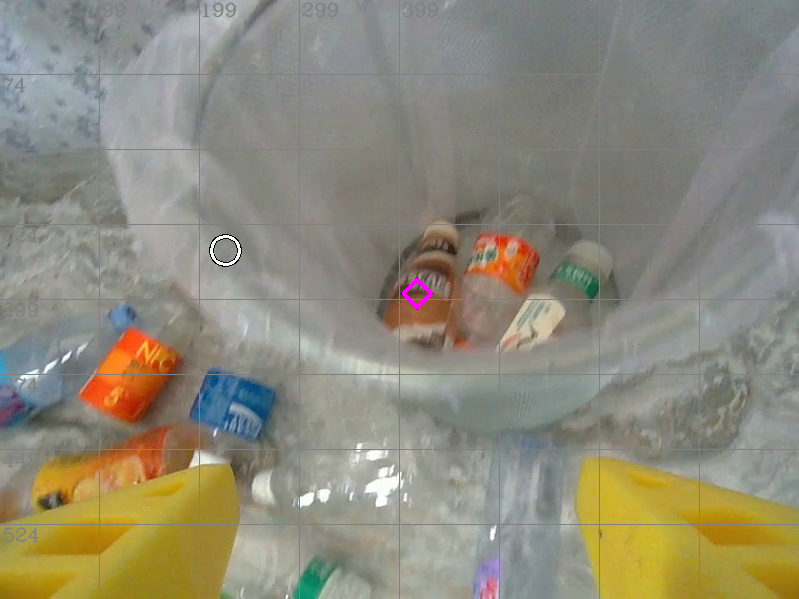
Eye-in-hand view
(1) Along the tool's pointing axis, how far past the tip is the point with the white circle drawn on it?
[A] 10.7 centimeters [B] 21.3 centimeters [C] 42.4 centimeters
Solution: [A] 10.7 centimeters
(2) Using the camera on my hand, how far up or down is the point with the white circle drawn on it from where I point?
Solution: 1.0 centimeters up.
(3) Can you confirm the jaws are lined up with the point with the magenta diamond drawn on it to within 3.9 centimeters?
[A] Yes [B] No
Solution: [B] No
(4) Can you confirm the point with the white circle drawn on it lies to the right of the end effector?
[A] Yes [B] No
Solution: [B] No
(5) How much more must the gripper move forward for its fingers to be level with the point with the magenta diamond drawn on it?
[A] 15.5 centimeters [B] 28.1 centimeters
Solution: [B] 28.1 centimeters
